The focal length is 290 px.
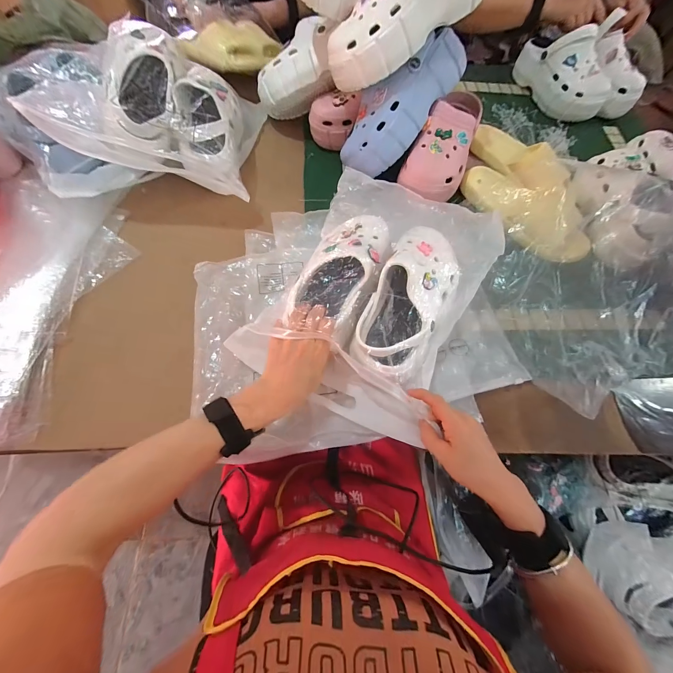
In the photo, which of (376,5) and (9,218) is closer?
(376,5)

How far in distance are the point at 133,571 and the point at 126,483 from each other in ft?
3.380

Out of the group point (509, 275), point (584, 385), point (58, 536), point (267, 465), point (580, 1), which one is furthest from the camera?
point (580, 1)

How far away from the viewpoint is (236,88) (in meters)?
0.614

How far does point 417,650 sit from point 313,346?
0.255 m

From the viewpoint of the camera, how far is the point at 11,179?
1.757 feet

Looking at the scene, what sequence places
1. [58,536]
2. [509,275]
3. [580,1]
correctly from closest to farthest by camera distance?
[58,536] < [509,275] < [580,1]

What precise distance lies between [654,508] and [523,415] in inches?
16.35

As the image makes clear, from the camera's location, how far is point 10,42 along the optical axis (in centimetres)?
67.7

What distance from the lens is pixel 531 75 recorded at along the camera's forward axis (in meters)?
0.745

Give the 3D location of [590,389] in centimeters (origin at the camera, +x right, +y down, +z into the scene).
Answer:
(35.0, 7.3, 39.6)

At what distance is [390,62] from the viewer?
45.3 cm

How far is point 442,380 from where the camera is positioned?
0.424 meters

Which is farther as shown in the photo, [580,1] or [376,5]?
[580,1]

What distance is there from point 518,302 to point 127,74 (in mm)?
715

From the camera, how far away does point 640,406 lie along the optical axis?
47.4 centimetres

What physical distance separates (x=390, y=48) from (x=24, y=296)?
66.0 centimetres

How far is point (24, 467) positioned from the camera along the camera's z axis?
1.016 m

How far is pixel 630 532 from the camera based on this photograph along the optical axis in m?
0.529

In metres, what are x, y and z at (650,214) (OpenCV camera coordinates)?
(0.519, -0.201, 0.475)

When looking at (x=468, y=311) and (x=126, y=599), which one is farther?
(x=126, y=599)

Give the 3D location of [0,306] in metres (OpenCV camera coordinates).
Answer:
(-0.472, -0.043, 0.404)

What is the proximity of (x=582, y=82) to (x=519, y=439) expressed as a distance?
84.6 centimetres
